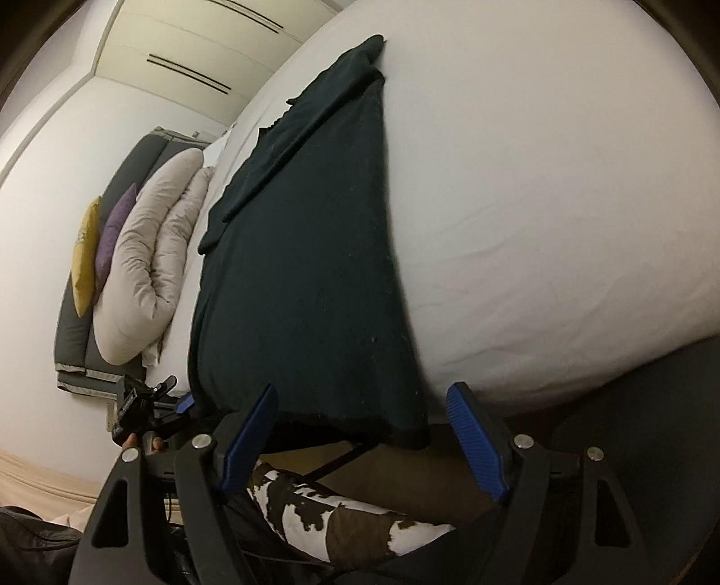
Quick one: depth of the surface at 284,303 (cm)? 20.3 cm.
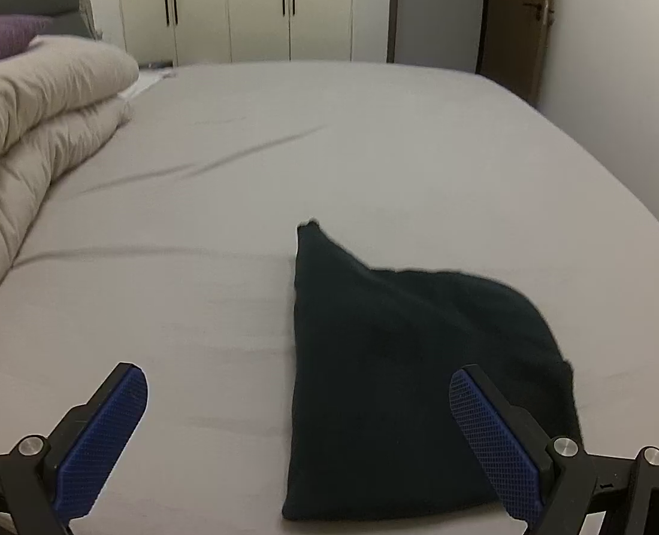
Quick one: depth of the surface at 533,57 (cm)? 214.1 cm.
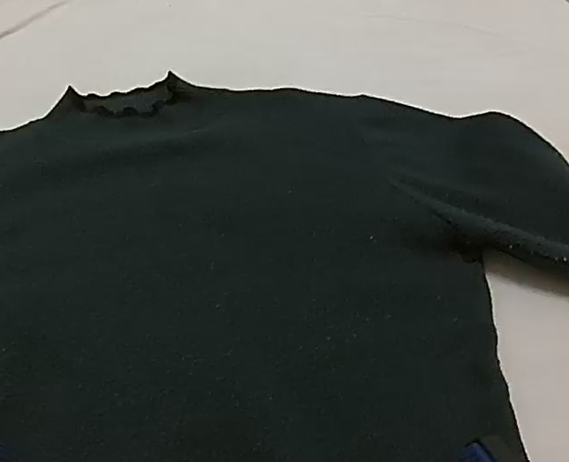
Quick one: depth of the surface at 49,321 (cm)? 29.8 cm.
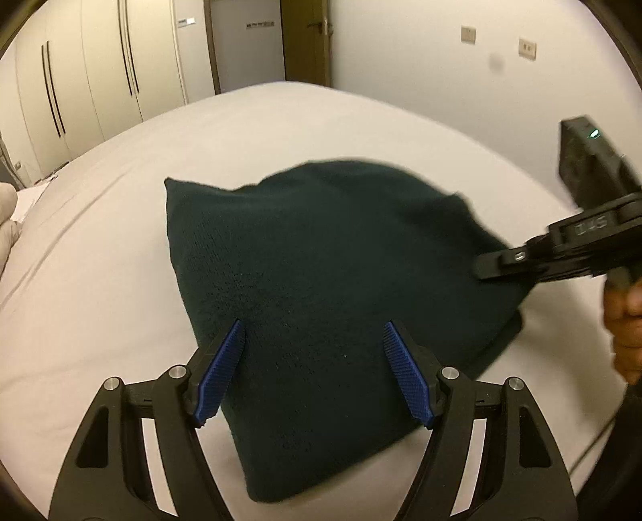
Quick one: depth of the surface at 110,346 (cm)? 14.4 cm.
